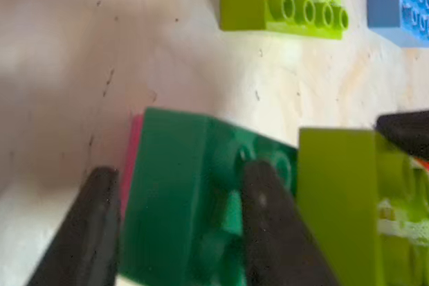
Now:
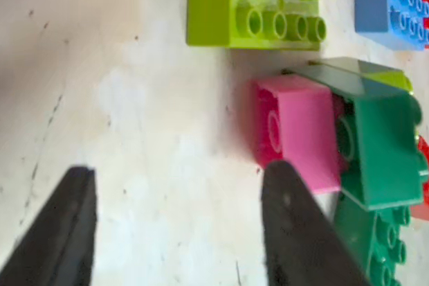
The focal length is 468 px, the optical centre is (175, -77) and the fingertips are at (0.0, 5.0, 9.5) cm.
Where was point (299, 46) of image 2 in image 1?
[324, 34]
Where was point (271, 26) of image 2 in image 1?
[302, 12]
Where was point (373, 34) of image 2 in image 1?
[384, 29]
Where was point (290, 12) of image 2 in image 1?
[317, 0]
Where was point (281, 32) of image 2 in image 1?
[310, 18]
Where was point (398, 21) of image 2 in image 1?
[410, 17]
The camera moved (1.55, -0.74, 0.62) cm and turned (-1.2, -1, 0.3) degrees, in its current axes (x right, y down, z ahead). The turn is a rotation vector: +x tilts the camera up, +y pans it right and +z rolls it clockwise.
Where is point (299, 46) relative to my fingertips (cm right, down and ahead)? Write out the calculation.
In image 1: (324, 34)
Lens distortion: small
Without the rotation = (324, 34) rotated by (1.2, 1, -0.3) degrees = (333, 23)
Disparity in x = 333 - 299 = 34 px
Pixels from centre = 333 - 175 = 158 px
Depth = (focal length * move right - pixels from centre * move ahead) / disparity = (468 * 1.55 - 158 * 0.62) / 34 = (725.4 - 97.96) / 34 = 627.44 / 34 = 18.5 cm
Right of the camera: about 4.9 cm
Down from the camera: about 4.5 cm
Offset = (right, down, depth) - fingertips = (4.9, 4.5, 18.5) - (0.0, 5.0, 9.5) = (4.9, -0.5, 9.0) cm
Between the fingers? no
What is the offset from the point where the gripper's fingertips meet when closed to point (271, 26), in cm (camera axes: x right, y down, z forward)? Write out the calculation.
In image 1: (302, 12)
Lens distortion: small
Without the rotation = (302, 12) rotated by (1.2, 1, -0.3) degrees = (311, 2)
Disparity in x = 311 - 271 = 40 px
Pixels from centre = 311 - 175 = 136 px
Depth = (focal length * move right - pixels from centre * move ahead) / disparity = (468 * 1.55 - 136 * 0.62) / 40 = (725.4 - 84.32) / 40 = 641.08 / 40 = 16.0 cm
Right of the camera: about 3.3 cm
Down from the camera: about 3.3 cm
Offset = (right, down, depth) - fingertips = (3.3, 3.3, 16.0) - (0.0, 5.0, 9.5) = (3.3, -1.7, 6.5) cm
Between the fingers? no
